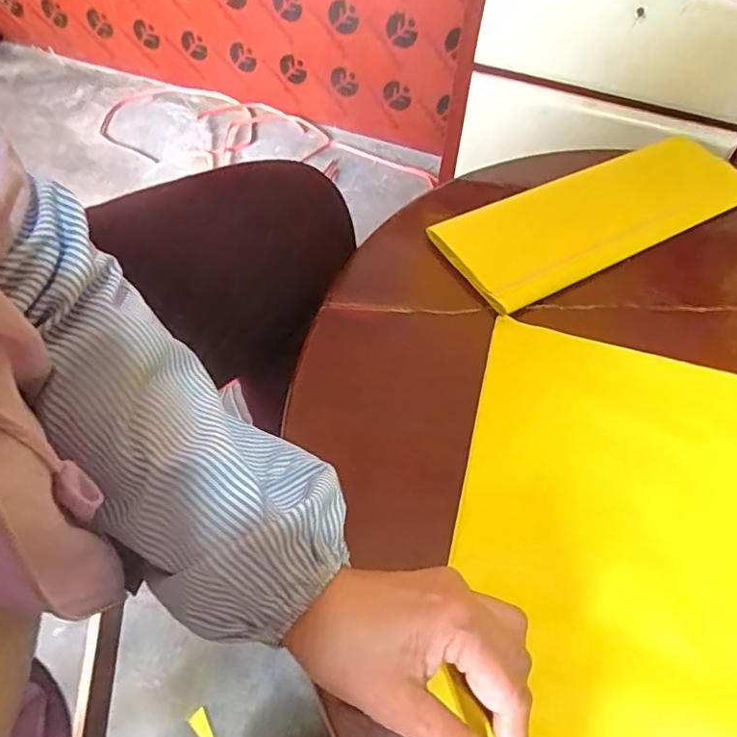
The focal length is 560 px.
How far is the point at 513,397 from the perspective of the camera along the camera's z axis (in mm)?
422

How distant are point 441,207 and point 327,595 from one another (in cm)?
40.2

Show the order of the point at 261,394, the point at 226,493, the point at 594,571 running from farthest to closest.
the point at 261,394 > the point at 594,571 > the point at 226,493

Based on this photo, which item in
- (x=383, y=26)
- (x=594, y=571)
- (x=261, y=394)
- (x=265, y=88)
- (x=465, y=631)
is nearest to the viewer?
(x=465, y=631)

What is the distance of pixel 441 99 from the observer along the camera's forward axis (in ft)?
4.222

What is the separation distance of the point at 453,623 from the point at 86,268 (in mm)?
252

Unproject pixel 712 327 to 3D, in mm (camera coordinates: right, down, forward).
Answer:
(299, -36, 472)

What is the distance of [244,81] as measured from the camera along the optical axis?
1.463 meters

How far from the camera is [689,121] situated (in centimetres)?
66.7

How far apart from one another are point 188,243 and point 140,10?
51.14 inches

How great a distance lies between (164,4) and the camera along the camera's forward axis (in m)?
1.381

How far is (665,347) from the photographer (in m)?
0.455

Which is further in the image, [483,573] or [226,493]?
[483,573]

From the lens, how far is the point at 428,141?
1.391 meters

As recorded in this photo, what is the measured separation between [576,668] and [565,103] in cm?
63.9

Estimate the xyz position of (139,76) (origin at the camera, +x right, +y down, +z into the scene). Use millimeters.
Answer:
(-631, -810, 1557)

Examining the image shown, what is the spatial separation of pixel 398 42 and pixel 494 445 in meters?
1.149

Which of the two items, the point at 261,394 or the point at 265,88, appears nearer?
the point at 261,394

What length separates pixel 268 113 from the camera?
1501 millimetres

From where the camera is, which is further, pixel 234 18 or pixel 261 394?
pixel 234 18

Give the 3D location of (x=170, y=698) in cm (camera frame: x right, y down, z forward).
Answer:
(-25.7, 43.0, 74.5)

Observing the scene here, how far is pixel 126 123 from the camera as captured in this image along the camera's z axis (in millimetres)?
1504

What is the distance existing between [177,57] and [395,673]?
5.376 feet
